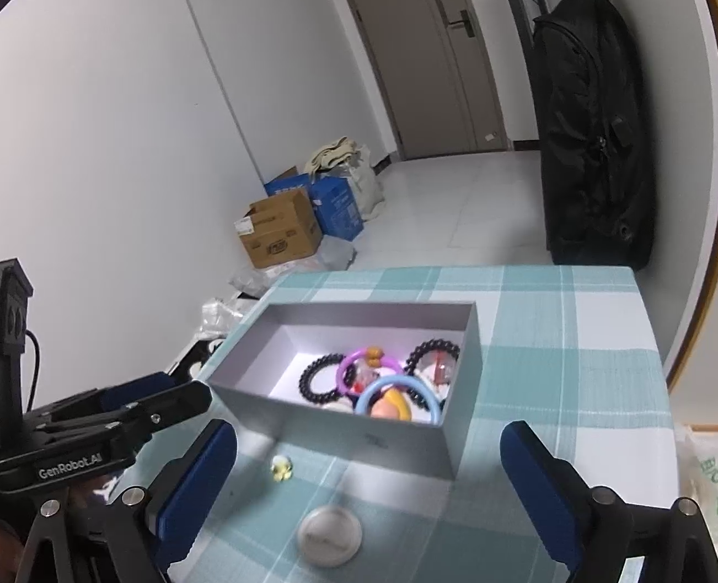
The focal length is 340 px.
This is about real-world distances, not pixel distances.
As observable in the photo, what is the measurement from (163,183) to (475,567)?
4.139 feet

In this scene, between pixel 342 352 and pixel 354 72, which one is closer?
pixel 342 352

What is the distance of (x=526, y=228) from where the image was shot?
1210mm

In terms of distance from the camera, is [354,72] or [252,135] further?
[354,72]

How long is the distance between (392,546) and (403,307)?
15.9 cm

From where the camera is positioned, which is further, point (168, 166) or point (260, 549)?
point (168, 166)

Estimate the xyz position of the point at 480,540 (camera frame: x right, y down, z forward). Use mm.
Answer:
(65, 133, 138)

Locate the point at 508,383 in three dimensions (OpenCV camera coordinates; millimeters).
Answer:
(108, 65, 222)

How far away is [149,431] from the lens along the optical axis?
130mm

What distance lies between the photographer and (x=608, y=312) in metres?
0.24

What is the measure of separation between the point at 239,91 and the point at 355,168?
2.172 feet

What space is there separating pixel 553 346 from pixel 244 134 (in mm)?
1451

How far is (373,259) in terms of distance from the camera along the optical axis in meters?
1.34

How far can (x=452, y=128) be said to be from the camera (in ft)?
7.30

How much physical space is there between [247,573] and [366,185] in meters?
1.65

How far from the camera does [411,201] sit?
1758 mm

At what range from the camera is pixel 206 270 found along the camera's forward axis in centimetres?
117.9

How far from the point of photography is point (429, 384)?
0.22m

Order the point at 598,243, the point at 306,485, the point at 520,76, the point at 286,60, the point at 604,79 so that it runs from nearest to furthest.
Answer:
the point at 306,485 → the point at 604,79 → the point at 598,243 → the point at 286,60 → the point at 520,76

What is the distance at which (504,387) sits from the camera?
22.0cm

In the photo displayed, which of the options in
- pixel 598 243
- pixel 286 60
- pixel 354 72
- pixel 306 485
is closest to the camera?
pixel 306 485

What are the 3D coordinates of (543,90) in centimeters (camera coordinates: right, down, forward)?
(25.0, -28.9, 36.3)

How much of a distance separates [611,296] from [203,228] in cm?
124.4
